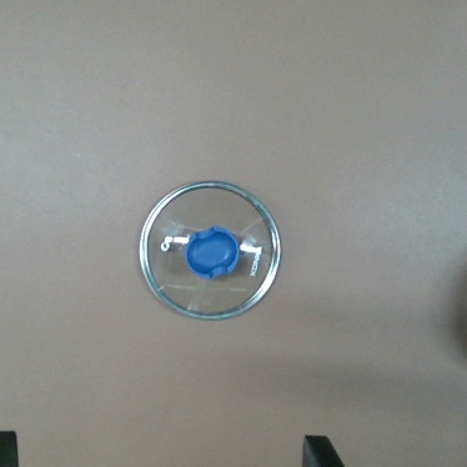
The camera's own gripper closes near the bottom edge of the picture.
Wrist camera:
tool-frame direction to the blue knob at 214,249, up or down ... up
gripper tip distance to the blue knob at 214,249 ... 40.6 cm
